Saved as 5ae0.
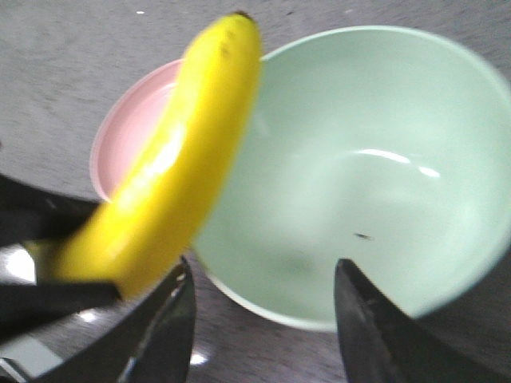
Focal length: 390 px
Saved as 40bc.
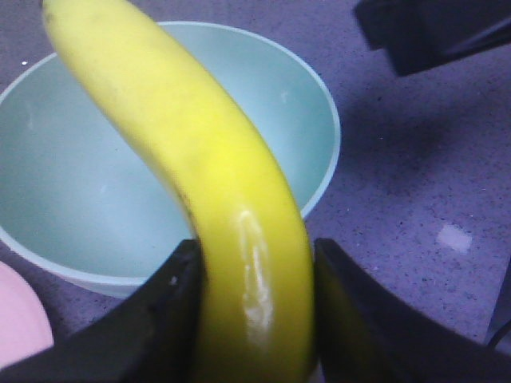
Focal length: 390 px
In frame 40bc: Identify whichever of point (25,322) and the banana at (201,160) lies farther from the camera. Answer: Point (25,322).
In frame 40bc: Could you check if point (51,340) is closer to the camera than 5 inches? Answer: No.
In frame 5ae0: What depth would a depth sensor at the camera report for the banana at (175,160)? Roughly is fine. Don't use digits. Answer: Seven inches.
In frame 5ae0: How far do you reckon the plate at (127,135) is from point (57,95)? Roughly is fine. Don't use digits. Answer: Nine inches.
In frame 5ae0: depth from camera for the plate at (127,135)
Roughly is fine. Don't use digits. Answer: Eighteen inches.
